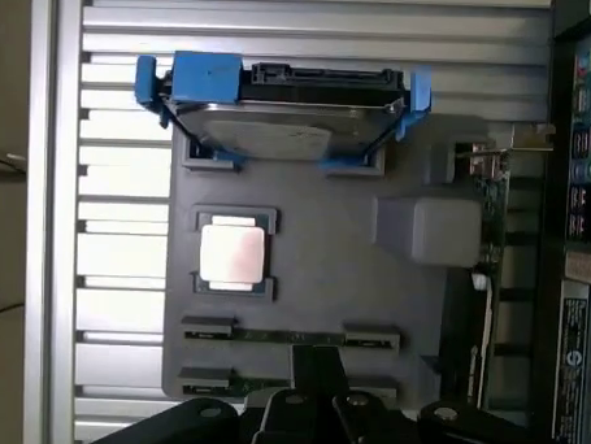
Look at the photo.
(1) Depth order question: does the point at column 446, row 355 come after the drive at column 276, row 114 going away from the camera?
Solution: yes
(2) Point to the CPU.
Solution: column 231, row 256
